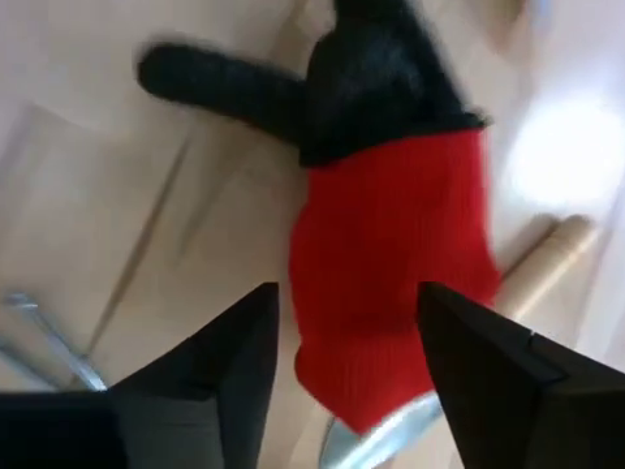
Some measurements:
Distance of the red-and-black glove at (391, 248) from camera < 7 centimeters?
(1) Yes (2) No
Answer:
(2)
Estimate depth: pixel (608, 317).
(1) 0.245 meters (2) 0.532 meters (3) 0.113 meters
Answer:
(1)
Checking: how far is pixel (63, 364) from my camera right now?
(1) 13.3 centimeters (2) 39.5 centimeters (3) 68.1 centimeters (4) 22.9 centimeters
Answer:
(1)
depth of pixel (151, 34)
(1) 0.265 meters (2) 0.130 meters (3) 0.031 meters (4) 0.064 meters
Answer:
(2)
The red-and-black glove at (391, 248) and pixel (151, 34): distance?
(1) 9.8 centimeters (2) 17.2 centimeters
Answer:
(1)
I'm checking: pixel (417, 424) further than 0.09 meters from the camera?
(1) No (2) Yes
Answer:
(2)
